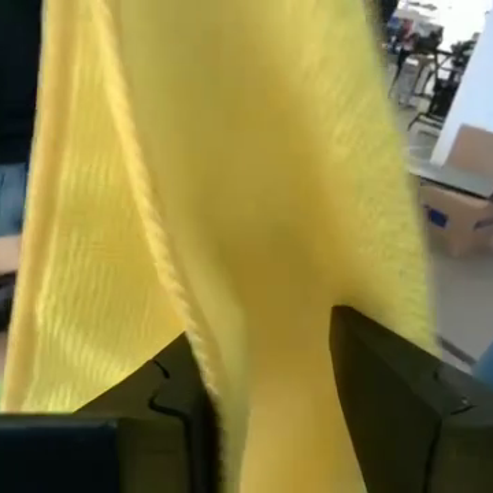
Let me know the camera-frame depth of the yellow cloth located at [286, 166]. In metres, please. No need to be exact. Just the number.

0.11

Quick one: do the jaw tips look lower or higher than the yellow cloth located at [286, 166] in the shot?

lower

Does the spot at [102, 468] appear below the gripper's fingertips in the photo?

yes

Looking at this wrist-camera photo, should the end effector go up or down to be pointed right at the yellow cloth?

up

